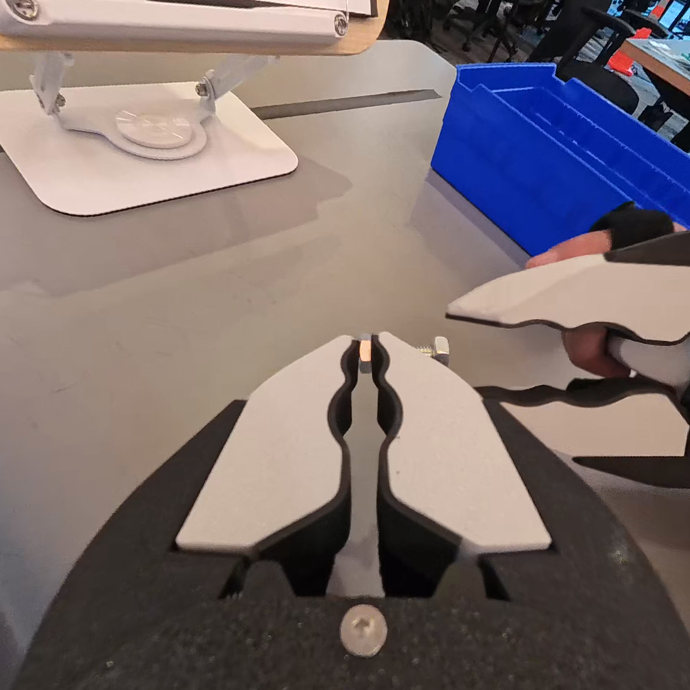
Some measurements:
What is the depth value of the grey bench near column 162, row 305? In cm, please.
27.4 cm
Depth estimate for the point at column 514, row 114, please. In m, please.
0.364 m
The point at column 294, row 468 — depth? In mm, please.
76 mm
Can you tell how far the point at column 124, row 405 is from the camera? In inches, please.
9.0 in
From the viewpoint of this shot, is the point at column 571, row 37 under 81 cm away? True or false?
false
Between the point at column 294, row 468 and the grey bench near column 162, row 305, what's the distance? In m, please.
0.235 m
